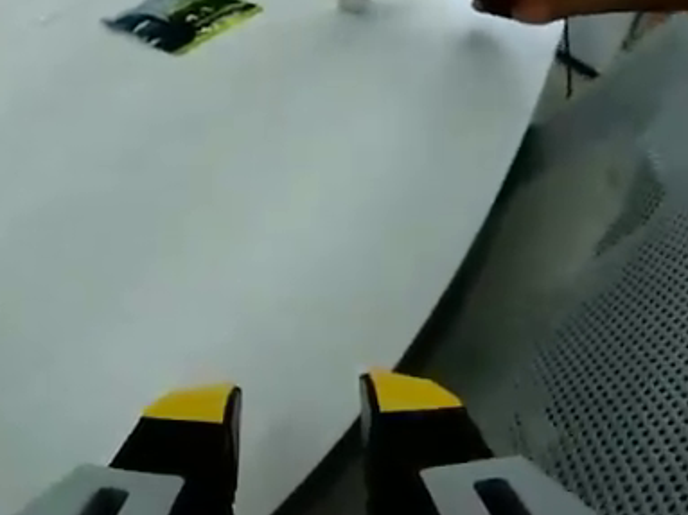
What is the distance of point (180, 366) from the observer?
154 mm

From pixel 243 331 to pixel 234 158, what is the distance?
0.107 metres

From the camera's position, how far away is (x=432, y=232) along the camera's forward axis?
20.2cm

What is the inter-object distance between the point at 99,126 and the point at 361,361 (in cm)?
23.6

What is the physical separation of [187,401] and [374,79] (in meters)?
0.257

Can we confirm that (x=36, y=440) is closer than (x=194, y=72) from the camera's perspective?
Yes

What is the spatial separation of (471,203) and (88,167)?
0.242 meters

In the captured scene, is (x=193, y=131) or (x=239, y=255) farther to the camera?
(x=193, y=131)

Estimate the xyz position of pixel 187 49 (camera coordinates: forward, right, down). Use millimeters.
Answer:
(275, -134, -179)

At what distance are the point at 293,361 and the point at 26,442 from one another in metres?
0.143

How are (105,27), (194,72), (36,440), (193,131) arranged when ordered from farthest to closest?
(105,27) → (194,72) → (193,131) → (36,440)

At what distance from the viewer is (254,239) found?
0.623 ft

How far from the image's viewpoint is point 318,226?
0.197 meters

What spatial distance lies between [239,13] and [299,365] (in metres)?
0.331

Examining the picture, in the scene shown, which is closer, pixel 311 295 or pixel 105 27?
pixel 311 295

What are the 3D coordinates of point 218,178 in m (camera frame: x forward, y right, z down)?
(0.207, -0.072, -0.045)

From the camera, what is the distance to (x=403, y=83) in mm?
269

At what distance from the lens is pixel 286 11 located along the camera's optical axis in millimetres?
321

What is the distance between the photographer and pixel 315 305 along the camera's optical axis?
17.6cm

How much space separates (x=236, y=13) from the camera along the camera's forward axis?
1.009 ft

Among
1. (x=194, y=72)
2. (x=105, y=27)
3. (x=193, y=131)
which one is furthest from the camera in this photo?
(x=105, y=27)

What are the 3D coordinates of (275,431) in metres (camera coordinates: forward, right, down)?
(0.146, -0.026, 0.074)

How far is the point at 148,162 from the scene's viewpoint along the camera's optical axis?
0.208 meters
